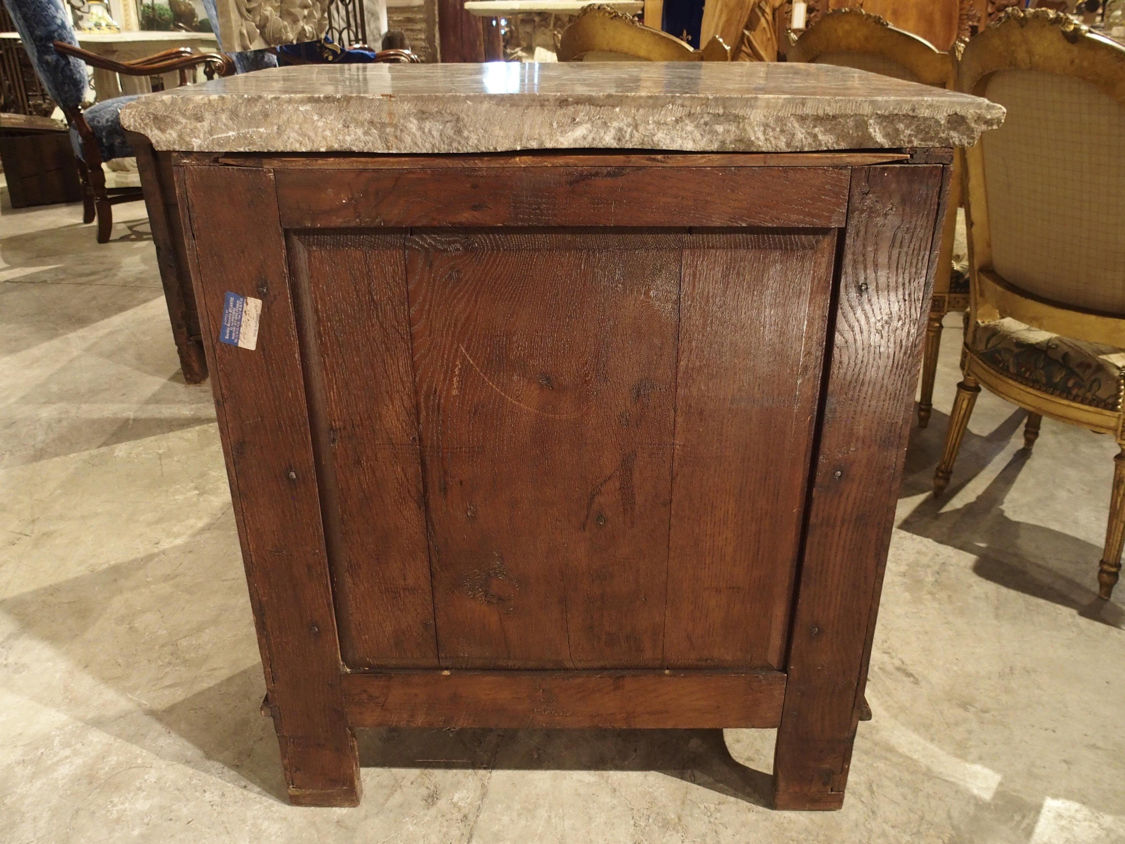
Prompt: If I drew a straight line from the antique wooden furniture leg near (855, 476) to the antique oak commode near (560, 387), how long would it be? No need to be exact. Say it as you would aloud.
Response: twenty-eight centimetres

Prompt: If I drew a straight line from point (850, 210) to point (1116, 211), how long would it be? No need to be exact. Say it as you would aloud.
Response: sixty-two centimetres

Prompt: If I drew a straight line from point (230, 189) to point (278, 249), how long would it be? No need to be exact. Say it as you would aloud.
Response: six centimetres

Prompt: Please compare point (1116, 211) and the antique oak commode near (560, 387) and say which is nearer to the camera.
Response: the antique oak commode near (560, 387)

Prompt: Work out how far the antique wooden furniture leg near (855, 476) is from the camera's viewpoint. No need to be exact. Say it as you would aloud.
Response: one hundred twelve centimetres

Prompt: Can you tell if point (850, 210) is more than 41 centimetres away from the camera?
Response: yes

